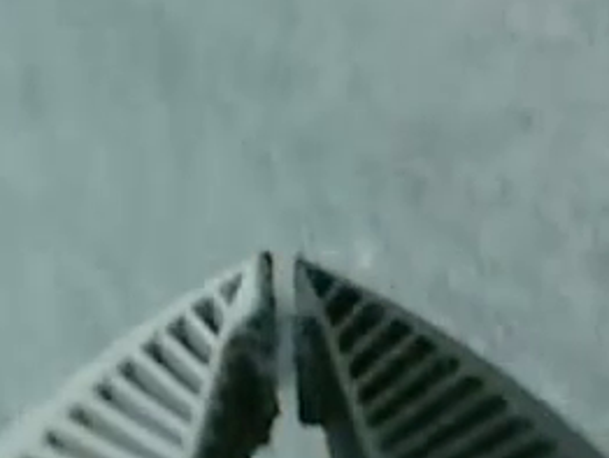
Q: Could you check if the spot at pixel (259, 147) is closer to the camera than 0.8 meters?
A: Yes.
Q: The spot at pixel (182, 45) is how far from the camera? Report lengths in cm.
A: It's about 37.7 centimeters away.
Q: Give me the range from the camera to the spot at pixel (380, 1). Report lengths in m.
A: Depth: 0.386 meters.
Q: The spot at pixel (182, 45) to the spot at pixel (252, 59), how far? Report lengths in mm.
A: Straight line: 26 millimeters.
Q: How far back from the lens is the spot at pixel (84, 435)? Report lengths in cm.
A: The spot at pixel (84, 435) sits about 9.9 centimeters away.
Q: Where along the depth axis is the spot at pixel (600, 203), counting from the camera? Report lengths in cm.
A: 33.8 centimeters or so.
